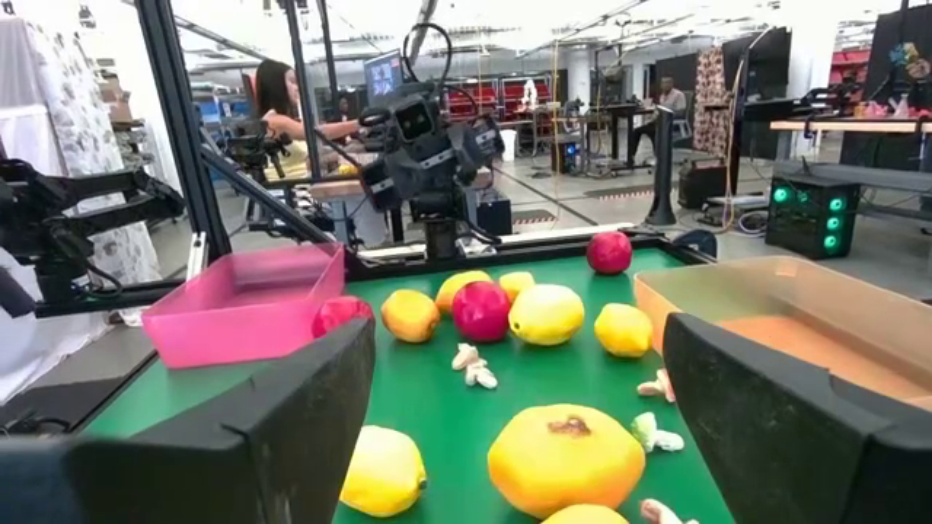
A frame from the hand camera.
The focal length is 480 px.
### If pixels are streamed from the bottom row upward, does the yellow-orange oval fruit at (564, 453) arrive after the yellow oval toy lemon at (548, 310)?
no

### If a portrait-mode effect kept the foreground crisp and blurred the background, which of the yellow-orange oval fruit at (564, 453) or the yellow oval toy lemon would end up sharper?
the yellow-orange oval fruit

